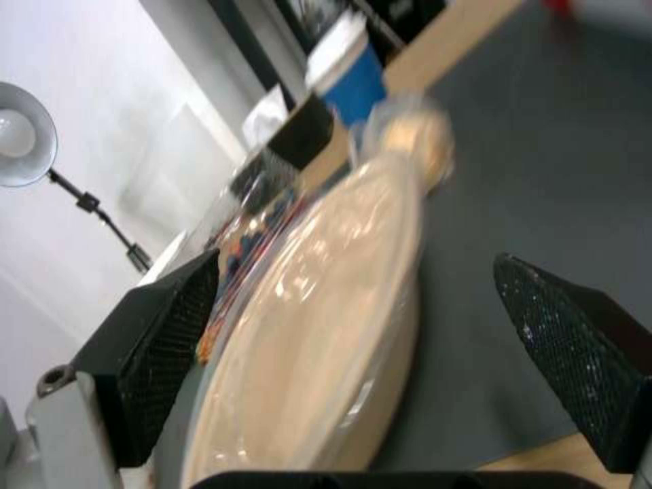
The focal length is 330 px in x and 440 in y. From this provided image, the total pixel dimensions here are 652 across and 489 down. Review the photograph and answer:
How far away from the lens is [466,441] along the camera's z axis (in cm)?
16.5

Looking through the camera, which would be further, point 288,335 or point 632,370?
point 288,335

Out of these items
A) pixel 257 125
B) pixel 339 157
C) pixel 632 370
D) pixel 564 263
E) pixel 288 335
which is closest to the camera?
pixel 632 370

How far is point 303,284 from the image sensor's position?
257 millimetres

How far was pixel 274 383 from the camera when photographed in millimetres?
226

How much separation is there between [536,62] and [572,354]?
0.298m

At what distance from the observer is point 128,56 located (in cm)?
72.6

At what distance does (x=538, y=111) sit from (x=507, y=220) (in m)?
0.091

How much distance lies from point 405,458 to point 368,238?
10.8cm

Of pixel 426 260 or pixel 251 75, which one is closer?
pixel 426 260

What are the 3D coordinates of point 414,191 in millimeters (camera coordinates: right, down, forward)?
(51, -23, 193)

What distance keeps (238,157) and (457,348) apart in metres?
0.688

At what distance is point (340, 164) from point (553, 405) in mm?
425

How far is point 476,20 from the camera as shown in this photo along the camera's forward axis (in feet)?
1.526

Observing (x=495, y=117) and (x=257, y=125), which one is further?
(x=257, y=125)

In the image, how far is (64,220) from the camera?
95.2cm

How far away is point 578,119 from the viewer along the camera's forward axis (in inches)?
9.01

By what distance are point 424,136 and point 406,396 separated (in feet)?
0.575

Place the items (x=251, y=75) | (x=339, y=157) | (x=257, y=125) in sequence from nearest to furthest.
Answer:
1. (x=339, y=157)
2. (x=257, y=125)
3. (x=251, y=75)

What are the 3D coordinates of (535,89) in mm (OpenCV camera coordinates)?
(181, -101, 282)

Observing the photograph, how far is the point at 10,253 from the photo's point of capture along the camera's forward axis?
102.5cm

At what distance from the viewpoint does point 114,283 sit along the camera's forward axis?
1050 mm

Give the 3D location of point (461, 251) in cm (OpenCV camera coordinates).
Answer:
(9.9, 0.4, 24.2)
